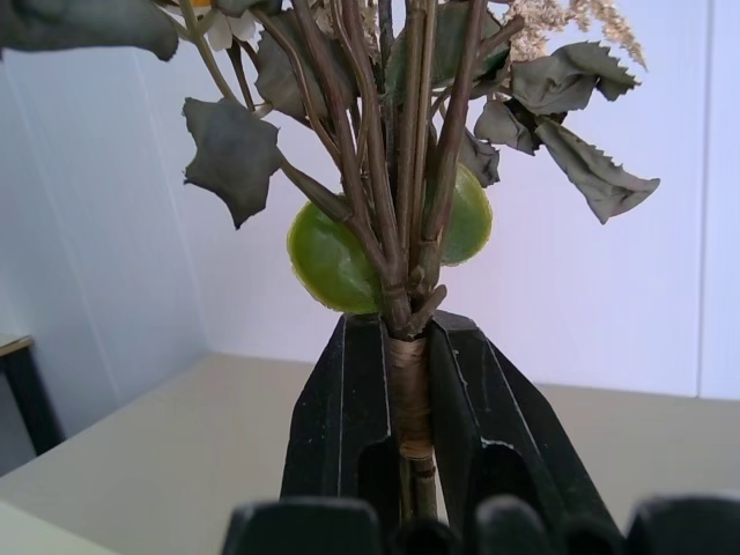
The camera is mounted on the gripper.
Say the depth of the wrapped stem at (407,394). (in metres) It's roughly 0.090 m from the lens.
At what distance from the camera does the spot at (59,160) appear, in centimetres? 88.9 cm from the camera.
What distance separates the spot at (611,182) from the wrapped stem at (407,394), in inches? Close to 2.6 in.
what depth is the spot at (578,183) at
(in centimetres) About 10.7 cm.
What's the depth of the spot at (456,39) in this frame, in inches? 3.5 in.
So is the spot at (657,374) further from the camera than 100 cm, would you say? no
